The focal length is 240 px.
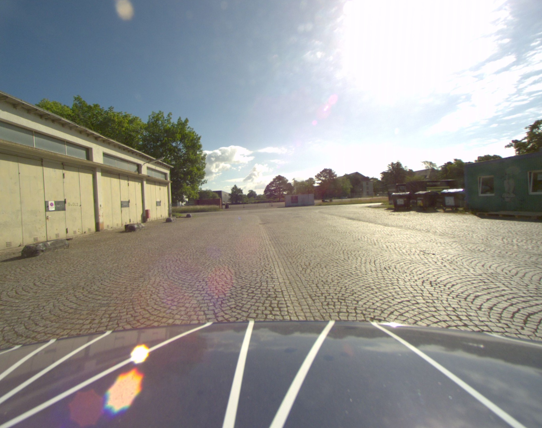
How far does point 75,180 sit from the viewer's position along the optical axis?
11334 mm

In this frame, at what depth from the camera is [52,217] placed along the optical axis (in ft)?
32.6

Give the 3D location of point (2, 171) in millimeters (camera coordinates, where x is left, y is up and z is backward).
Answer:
(9828, 1541, -7816)

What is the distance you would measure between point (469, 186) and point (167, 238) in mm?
18127

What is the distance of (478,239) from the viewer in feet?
27.7

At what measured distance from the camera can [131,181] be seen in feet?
55.7

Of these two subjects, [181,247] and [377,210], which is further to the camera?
[377,210]

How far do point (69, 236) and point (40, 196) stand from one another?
2.40 meters

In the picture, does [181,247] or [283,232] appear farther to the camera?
[283,232]

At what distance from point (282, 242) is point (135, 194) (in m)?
13.9

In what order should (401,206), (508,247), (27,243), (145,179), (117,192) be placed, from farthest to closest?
1. (401,206)
2. (145,179)
3. (117,192)
4. (27,243)
5. (508,247)

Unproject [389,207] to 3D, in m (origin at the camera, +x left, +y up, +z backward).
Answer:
(-11.99, 0.71, -25.44)

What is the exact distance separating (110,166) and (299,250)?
45.2 ft

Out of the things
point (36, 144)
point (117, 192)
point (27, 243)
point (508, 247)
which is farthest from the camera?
point (117, 192)

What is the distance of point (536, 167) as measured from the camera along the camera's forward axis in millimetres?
12439

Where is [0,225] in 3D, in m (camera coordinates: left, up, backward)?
(9.70, -0.42, -7.75)

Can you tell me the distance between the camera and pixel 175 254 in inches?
291

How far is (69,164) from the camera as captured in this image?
35.3 feet

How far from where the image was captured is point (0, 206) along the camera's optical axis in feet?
25.4

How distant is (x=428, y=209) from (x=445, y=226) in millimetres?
9172

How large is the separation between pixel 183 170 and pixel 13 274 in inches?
986

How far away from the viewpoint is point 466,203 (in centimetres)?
1587

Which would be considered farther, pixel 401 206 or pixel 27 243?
pixel 401 206
